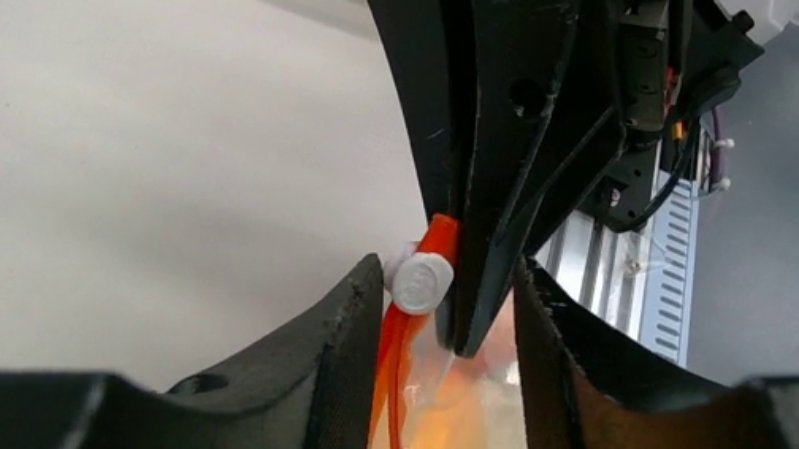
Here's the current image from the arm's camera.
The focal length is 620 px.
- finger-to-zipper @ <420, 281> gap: 0.9 centimetres
